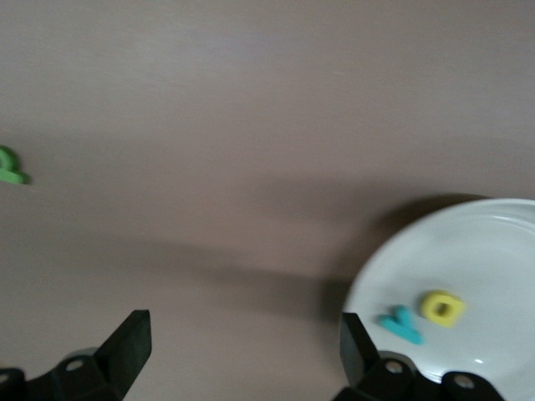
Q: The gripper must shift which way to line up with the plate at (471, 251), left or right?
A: right
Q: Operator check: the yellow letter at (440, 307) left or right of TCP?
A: right
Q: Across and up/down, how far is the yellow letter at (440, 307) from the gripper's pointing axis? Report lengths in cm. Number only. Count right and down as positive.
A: 14, 3
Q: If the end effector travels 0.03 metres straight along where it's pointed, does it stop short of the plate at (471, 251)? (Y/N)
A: Y
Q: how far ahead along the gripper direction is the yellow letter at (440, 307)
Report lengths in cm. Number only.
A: 7
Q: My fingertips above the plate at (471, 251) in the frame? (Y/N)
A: N
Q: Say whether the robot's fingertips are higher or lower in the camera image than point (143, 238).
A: lower
